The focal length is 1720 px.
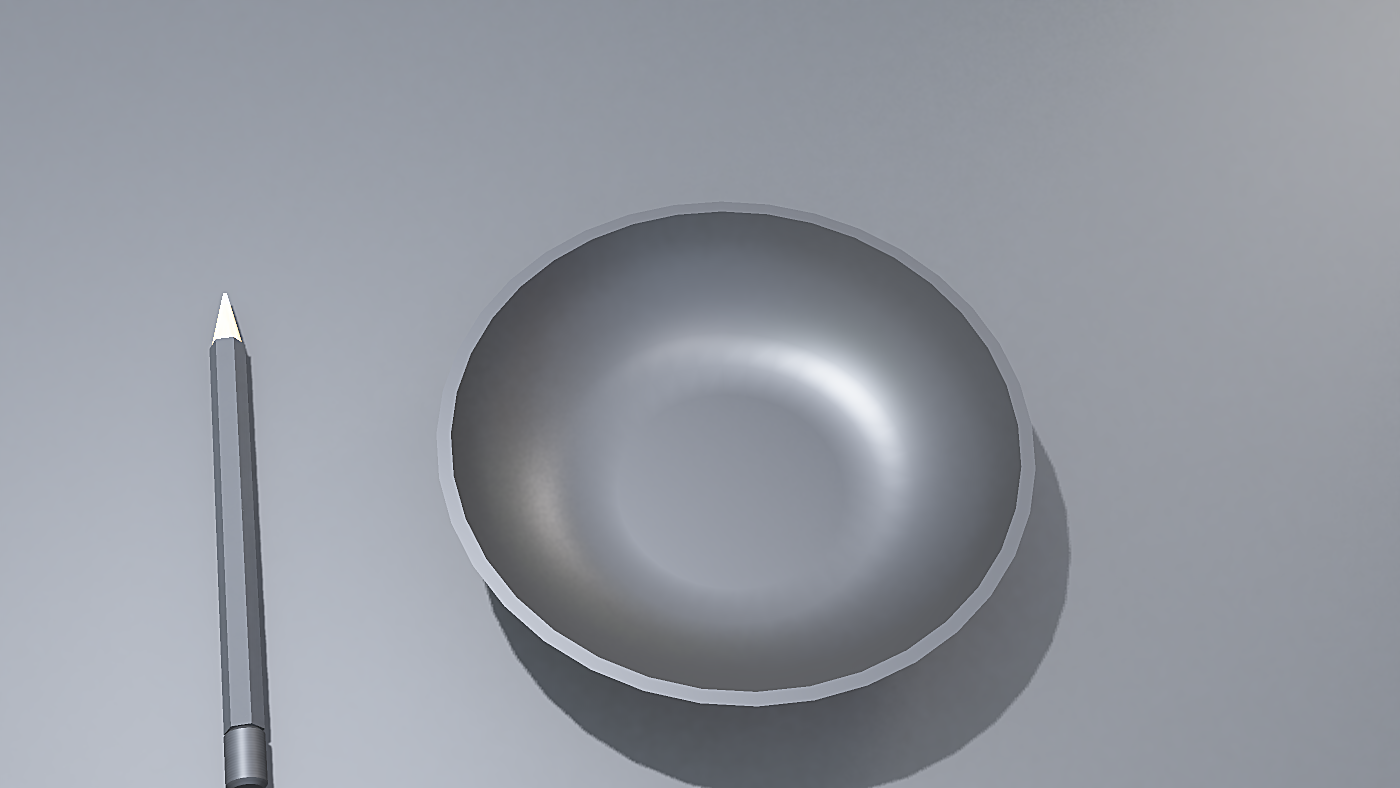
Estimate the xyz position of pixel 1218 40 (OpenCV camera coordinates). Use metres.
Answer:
(0.144, -0.098, 0.479)

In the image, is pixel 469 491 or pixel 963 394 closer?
pixel 469 491

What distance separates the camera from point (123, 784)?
34.3 centimetres

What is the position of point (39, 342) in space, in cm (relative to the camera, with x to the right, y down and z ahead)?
(-15.4, -1.2, 40.3)

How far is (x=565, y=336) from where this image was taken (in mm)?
393

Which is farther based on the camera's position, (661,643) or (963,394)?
(963,394)

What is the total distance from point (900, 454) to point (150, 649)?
0.167m

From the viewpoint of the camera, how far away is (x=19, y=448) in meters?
0.386

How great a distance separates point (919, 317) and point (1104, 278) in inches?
2.48

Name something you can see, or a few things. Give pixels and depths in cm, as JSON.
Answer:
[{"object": "pencil", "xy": [236, 560], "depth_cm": 36.4}]

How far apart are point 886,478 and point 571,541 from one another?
0.237 feet

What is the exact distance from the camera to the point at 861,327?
40.0 centimetres

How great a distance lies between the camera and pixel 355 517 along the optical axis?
0.380 m

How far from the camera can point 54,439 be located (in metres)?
0.388

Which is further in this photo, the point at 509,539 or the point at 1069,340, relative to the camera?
the point at 1069,340

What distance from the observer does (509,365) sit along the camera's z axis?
15.07 inches

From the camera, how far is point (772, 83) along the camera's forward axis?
18.16 inches

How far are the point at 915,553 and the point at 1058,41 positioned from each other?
6.91 inches
